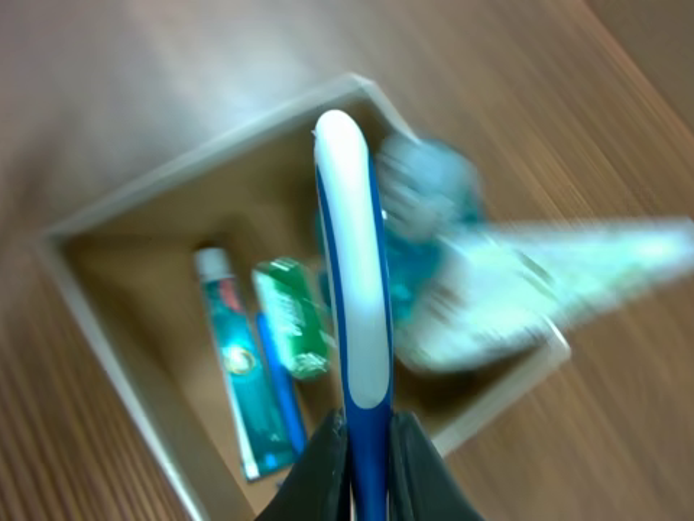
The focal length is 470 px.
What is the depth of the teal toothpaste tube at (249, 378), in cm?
29.9
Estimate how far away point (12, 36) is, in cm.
35.3
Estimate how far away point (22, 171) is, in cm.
32.4
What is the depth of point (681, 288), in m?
0.37
